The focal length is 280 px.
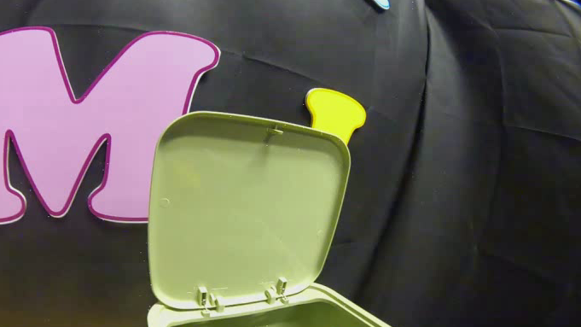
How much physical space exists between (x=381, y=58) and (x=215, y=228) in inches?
20.68

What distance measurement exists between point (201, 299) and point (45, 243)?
267 millimetres

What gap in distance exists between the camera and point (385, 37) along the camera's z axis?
534mm

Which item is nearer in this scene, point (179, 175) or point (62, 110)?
point (179, 175)

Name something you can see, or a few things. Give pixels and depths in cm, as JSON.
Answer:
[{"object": "lid", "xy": [246, 208], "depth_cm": 22.6}]

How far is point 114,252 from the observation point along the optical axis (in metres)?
0.319

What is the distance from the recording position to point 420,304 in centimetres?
56.1

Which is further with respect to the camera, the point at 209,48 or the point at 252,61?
the point at 252,61

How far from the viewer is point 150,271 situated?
0.597ft

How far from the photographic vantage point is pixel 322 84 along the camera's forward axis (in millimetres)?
462

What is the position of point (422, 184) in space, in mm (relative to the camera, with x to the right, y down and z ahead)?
(331, 45, 628)

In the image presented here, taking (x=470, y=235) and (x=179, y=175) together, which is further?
(x=470, y=235)

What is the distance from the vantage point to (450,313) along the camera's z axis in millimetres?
509

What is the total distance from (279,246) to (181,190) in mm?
117

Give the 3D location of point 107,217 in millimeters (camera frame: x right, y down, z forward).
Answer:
(-246, 72, 303)

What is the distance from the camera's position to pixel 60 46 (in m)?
0.226

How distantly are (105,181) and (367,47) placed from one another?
53.6 cm

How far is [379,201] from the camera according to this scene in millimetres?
607
